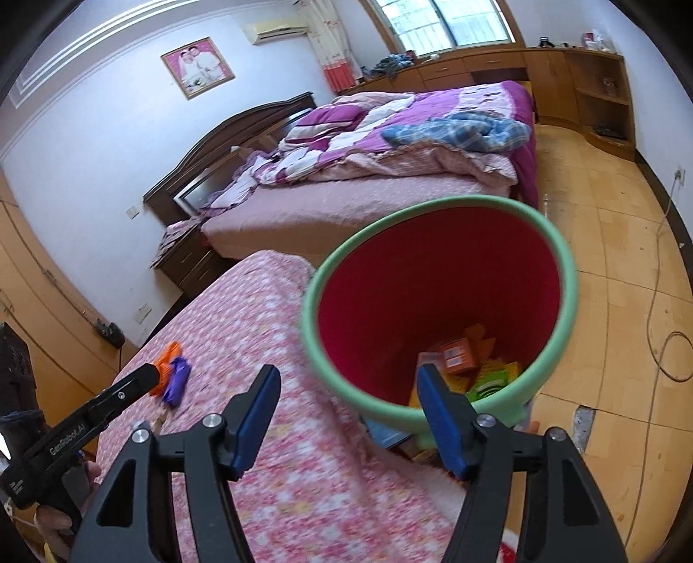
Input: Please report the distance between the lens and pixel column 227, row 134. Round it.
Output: Looks like 188cm.
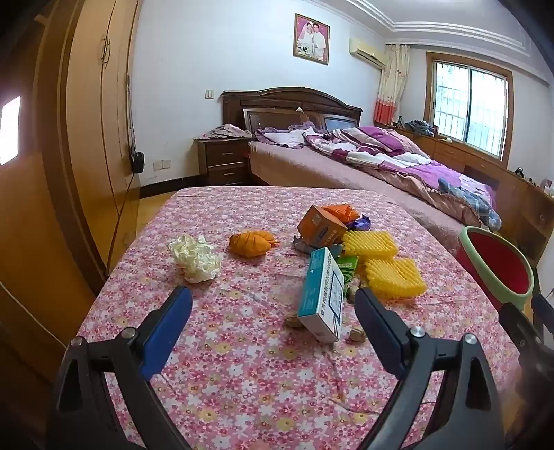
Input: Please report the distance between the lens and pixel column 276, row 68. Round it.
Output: Looks like 188cm.
